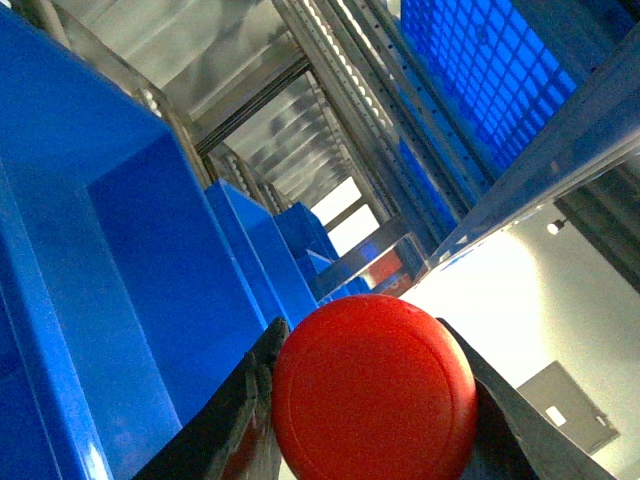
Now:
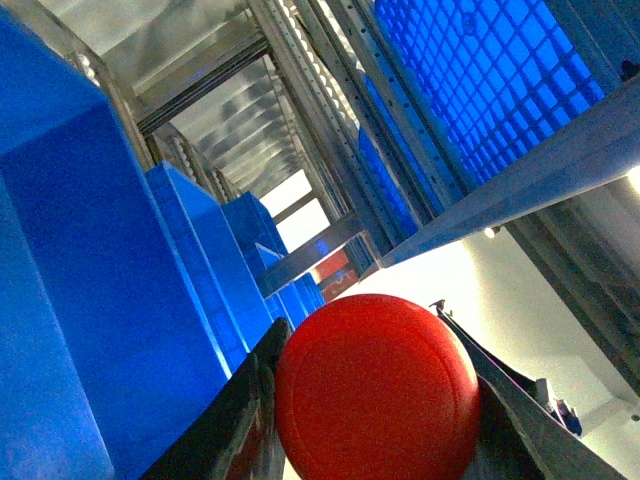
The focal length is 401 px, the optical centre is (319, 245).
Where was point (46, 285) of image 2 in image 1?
[128, 291]
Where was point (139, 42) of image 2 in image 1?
[193, 72]
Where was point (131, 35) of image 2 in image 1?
[186, 67]
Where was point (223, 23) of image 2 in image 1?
[267, 46]
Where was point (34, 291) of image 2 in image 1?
[119, 297]
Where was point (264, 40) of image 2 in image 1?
[305, 58]
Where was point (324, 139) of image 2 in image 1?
[366, 147]
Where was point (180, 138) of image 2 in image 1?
[233, 156]
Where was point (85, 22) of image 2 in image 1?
[147, 61]
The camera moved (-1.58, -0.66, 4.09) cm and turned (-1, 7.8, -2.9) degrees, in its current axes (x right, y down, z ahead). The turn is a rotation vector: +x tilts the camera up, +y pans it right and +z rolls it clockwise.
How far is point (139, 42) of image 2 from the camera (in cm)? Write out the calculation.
Same point in image 1: (193, 72)
Lens distortion: small
Corrected for the turn = (193, 72) rotated by (1, -7.8, 2.9) degrees = (139, 46)
Parallax in y = 46 - 42 = 4 px, too small to triangulate
Depth ≈ 95.1 cm
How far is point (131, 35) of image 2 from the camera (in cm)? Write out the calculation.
Same point in image 1: (186, 67)
Lens distortion: small
Corrected for the turn = (186, 67) rotated by (1, -7.8, 2.9) degrees = (131, 40)
Parallax in y = 40 - 35 = 5 px, too small to triangulate
Depth ≈ 92.6 cm
